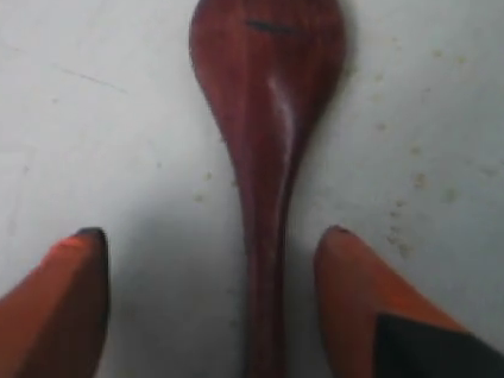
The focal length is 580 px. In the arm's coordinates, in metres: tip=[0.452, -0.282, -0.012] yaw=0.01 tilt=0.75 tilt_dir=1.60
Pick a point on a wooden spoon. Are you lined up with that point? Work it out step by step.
Wooden spoon: pixel (268, 45)
Going straight down, the gripper lands at: (218, 272)
Offset right in the image ~ 0.011 m
Offset up in the image ~ 0.046 m
Image right, in the arm's axes = (cos(yaw), sin(yaw)) = (cos(0.01), sin(0.01)) = (1.000, 0.010)
Image up, in the arm's axes = (-sin(yaw), cos(yaw)) = (-0.010, 1.000)
Move = offset right * image right + offset up * image up = 0.011 * (1.000, 0.010) + 0.046 * (-0.010, 1.000) = (0.011, 0.046) m
New position = tip + move = (0.452, -0.282) + (0.011, 0.046) = (0.463, -0.236) m
Length of the move = sqrt(0.011**2 + 0.046**2) = 0.047 m
Lined up (within 0.02 m)? 0.047 >= 0.02, so no
